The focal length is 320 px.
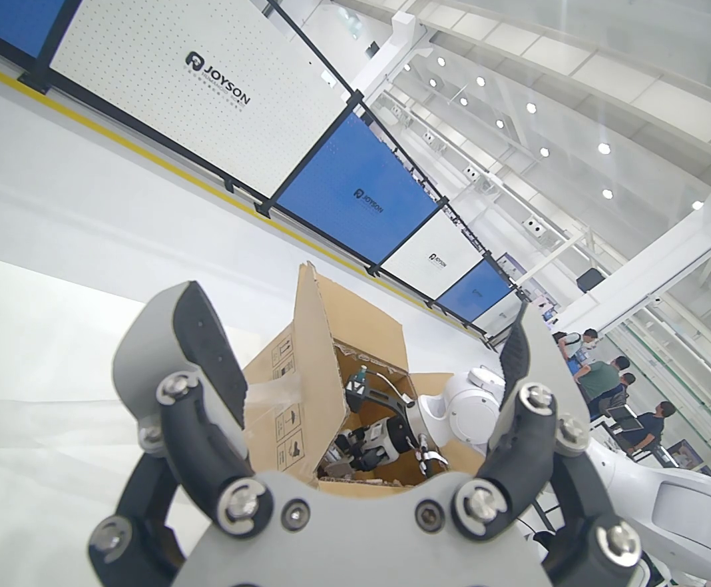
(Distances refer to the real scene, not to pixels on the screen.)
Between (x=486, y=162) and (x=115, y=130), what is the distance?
9.210m

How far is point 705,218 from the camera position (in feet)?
17.610

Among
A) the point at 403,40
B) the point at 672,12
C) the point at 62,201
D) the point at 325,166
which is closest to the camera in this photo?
the point at 62,201

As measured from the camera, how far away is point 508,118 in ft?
29.239

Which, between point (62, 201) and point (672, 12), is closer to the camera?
point (62, 201)

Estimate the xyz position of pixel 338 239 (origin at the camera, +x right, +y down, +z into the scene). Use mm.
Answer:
(-163, -535, 3157)

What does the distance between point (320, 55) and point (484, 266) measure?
3409 millimetres

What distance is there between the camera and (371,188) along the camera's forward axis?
2839 mm

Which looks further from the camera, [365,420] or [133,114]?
[133,114]

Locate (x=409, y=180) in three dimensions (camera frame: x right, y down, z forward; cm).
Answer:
(49.8, -104.3, 292.6)

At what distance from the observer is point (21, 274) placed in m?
0.403

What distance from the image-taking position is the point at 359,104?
2.289 m

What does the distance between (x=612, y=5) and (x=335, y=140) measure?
25.921ft

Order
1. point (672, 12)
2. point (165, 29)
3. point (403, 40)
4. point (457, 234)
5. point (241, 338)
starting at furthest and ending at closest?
point (403, 40), point (672, 12), point (457, 234), point (165, 29), point (241, 338)

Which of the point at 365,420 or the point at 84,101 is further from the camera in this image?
the point at 84,101

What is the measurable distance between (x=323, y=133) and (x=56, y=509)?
2.487 m

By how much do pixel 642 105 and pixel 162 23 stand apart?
877.1 centimetres

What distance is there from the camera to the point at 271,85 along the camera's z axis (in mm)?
1998

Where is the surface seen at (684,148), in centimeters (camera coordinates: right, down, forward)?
(704.5, -311.0, 608.8)

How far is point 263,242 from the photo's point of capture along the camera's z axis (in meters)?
2.275

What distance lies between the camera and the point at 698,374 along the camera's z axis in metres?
6.820

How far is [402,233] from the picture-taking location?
11.156 feet

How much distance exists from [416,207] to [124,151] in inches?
94.75
